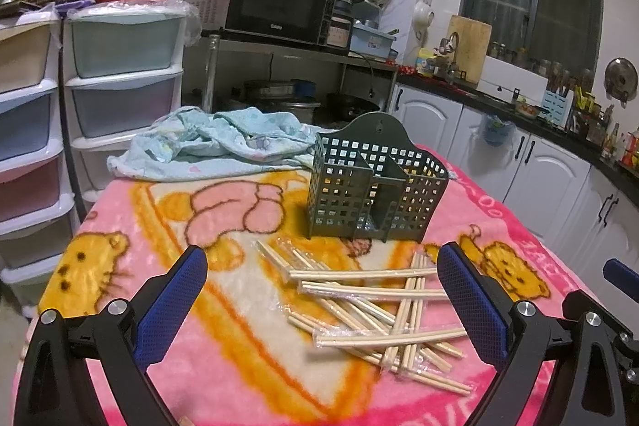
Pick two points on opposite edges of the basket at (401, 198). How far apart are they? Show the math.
True size ≈ 17.4 cm
Edge pixels: (376, 238), (381, 113)
Size in the image = √((381 − 376)² + (238 − 113)²) = 125 px
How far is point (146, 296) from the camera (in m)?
0.071
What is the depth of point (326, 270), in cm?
29.2
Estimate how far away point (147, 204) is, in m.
0.348
